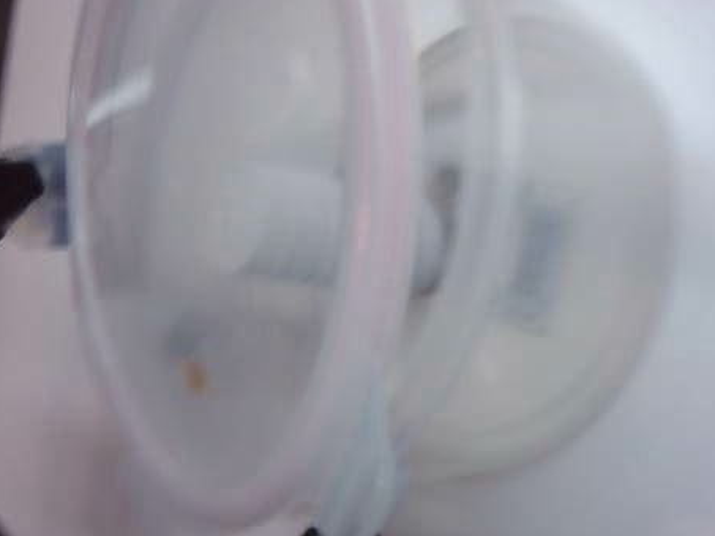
**Question:** Calculate the distance from the spot at (635,70) to the box at (587,292). [cm] A rough figure will do.
**Answer:** Approx. 6 centimeters.

**Question:** I'd like the distance from the camera to the box at (587,292). [cm] A rough figure will do.
**Answer:** Approx. 18 centimeters.

**Question:** From the camera, how far is the spot at (30,327) in cm? A rough figure will do.
**Answer:** Approx. 58 centimeters.

**Question:** If I drew a straight line from the spot at (30,327) to the spot at (684,219), how long would it be in cm? A rough figure will do.
**Answer:** Approx. 54 centimeters.

**Question:** depth from camera for the spot at (700,167)
[cm] A rough figure will do.
**Answer:** Approx. 16 centimeters.

